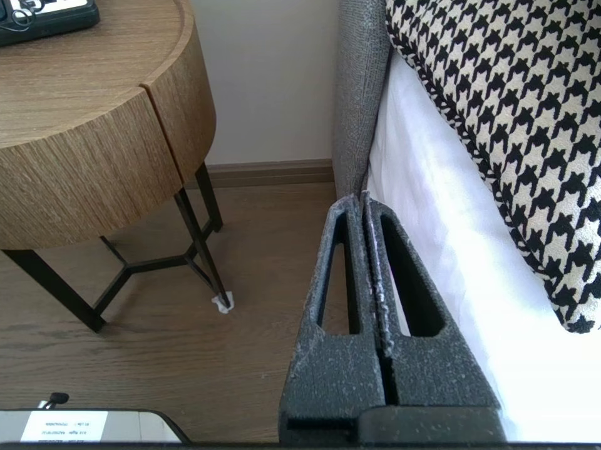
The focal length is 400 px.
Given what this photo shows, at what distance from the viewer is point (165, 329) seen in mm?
947

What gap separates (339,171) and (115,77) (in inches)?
20.52

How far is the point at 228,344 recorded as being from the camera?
0.93 m

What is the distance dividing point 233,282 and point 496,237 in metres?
0.82

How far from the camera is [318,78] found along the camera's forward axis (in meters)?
0.94

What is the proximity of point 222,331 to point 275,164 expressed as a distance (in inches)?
20.09

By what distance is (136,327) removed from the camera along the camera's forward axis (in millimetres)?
956

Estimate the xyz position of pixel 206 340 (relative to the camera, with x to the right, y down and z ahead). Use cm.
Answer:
(-21.5, 26.6, 93.7)

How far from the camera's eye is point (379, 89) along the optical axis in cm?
58.2

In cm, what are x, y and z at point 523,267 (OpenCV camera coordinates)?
(16.5, 3.2, 28.9)

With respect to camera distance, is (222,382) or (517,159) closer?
(517,159)

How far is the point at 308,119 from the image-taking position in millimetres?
1044

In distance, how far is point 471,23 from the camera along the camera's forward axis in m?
0.33

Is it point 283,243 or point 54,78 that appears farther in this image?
point 283,243

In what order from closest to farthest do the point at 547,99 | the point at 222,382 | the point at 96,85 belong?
1. the point at 547,99
2. the point at 96,85
3. the point at 222,382

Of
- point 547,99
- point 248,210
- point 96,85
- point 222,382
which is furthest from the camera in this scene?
point 248,210

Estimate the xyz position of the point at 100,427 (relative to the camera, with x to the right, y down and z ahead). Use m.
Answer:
(-0.258, 0.263, 0.531)

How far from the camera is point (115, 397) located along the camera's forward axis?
885mm

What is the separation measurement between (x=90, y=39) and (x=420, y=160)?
40.4 centimetres

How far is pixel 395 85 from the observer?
1.629 ft

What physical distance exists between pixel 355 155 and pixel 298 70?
30.3 centimetres

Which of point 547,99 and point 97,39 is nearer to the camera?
point 547,99
